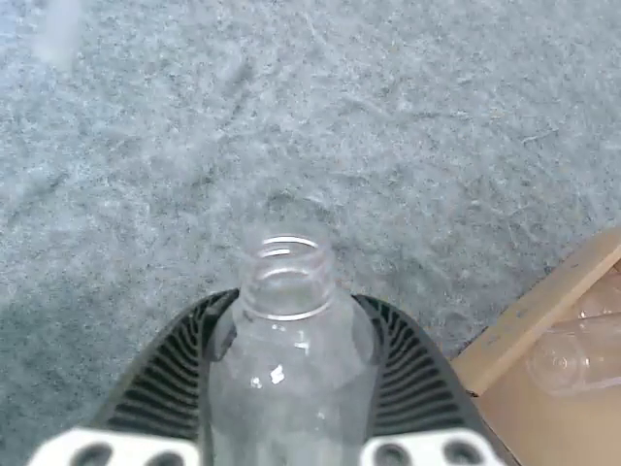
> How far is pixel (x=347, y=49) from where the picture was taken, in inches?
11.4 inches
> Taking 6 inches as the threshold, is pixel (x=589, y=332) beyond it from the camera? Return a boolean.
True
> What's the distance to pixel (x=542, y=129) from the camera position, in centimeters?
29.5 centimeters
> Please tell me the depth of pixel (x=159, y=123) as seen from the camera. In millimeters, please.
252 millimeters
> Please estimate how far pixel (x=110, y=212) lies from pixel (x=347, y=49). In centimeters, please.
18.0 centimeters
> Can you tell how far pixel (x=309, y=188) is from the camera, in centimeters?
25.4 centimeters
